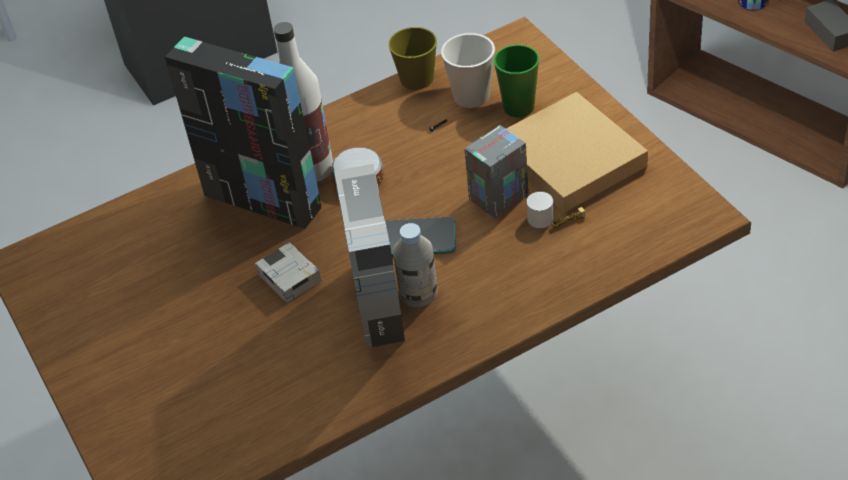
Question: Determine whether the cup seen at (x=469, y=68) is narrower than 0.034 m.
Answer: Nope

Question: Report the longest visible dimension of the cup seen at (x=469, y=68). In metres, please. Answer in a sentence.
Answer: End to end, the cup seen at (x=469, y=68) spans about 0.13 m.

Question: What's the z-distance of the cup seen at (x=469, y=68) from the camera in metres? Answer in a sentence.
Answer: The cup seen at (x=469, y=68) appears at a camera distance of 2.37 m.

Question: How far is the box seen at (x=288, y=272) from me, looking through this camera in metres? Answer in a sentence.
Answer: The z-distance from the camera to the box seen at (x=288, y=272) is 2.18 m.

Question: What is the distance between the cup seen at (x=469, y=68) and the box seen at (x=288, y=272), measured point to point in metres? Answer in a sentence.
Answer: As the crow flies, the cup seen at (x=469, y=68) to the box seen at (x=288, y=272) is 0.49 m.

